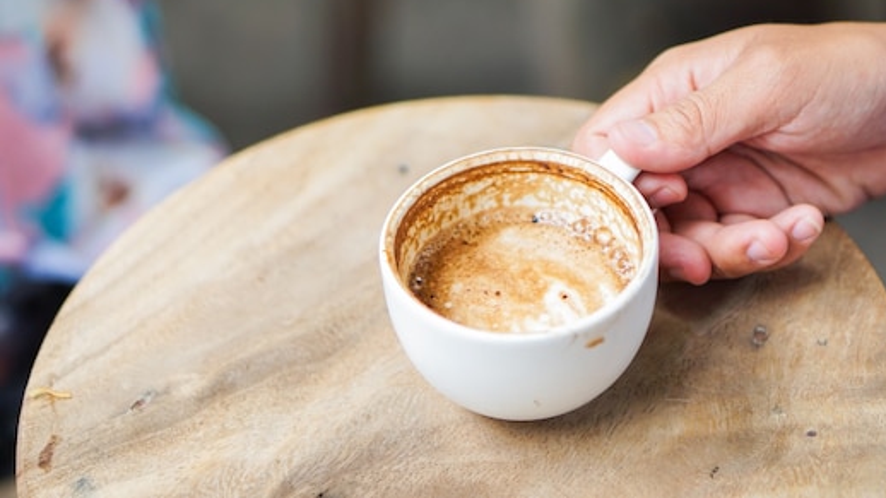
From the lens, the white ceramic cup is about 20.5 inches away.
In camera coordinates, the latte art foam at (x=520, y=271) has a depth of 22.9 inches.
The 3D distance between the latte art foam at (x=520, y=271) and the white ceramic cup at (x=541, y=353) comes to 2.6 inches.
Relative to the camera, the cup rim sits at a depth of 23.4 inches.
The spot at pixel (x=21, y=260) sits 30.7 inches from the camera.
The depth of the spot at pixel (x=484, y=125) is 27.0 inches.
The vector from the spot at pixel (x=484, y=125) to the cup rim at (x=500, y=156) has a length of 3.7 inches.
